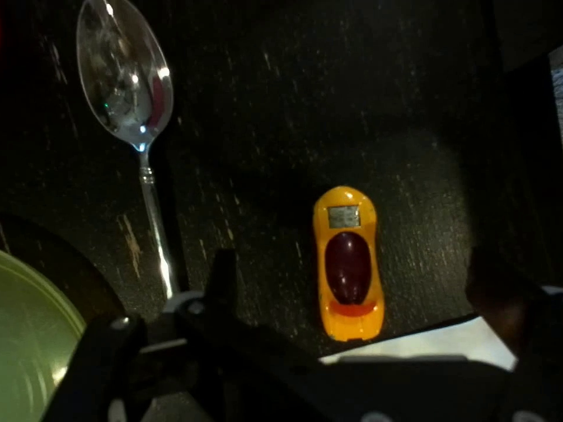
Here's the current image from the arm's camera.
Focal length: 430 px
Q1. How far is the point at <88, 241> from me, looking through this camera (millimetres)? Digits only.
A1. 225

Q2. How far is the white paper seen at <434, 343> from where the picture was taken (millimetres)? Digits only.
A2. 218

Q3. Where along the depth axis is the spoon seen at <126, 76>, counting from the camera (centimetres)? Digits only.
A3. 20.4

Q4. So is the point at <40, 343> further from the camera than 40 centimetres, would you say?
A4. no

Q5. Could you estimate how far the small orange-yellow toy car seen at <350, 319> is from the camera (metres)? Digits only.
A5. 0.200

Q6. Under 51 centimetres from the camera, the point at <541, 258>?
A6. yes

